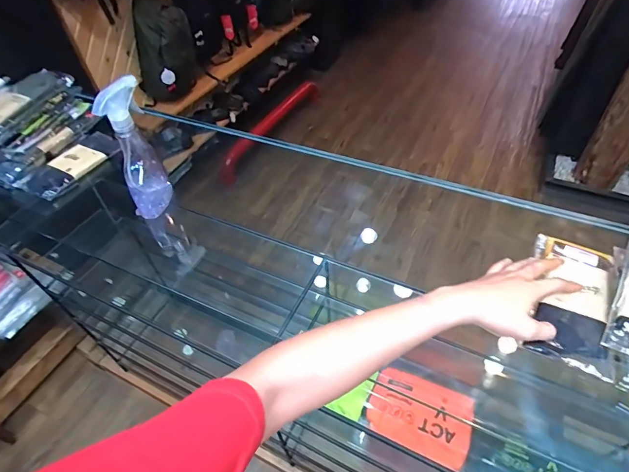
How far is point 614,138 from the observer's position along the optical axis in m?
1.99

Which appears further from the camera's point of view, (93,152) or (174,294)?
(174,294)

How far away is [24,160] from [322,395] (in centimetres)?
71.2

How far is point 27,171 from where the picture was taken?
71.7 cm

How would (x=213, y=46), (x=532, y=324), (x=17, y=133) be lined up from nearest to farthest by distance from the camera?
(x=532, y=324) → (x=17, y=133) → (x=213, y=46)

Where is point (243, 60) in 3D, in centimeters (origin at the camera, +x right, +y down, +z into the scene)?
(-45.5, -112.3, 241.0)

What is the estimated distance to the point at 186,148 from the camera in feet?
7.12

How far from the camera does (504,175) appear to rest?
245.2cm

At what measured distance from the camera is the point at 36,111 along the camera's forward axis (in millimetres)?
702

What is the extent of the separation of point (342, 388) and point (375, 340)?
0.06 meters

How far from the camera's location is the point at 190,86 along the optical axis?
2.02m

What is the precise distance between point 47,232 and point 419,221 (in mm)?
1781

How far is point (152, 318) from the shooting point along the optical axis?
1.67 m

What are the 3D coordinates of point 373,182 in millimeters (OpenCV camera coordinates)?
(383, -347, 2440)

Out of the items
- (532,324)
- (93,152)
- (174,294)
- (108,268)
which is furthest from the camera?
(174,294)

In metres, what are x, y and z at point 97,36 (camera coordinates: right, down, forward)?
(-0.901, -0.826, 1.553)

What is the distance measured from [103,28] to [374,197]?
161.2 centimetres

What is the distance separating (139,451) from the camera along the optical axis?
0.26 m

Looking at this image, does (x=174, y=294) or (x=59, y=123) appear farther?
(x=174, y=294)

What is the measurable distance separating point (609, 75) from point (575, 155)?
0.46m

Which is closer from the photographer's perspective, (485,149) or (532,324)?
(532,324)

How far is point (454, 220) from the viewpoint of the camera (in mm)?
2224

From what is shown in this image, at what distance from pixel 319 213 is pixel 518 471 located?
5.181 feet
